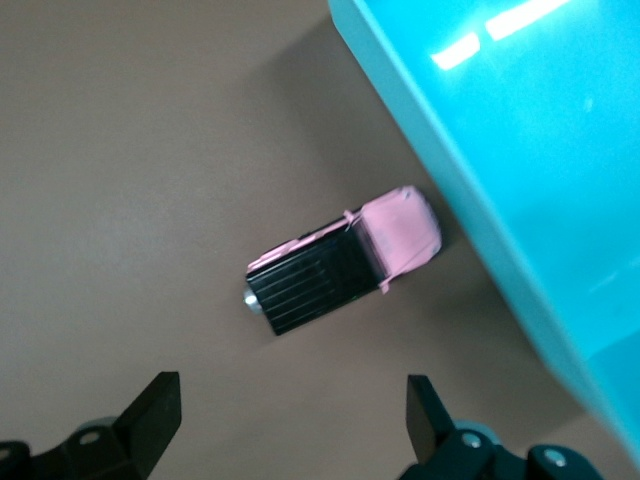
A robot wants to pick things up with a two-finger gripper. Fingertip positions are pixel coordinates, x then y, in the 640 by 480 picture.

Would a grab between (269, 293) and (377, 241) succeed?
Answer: No

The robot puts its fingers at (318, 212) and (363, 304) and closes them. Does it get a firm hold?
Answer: Yes

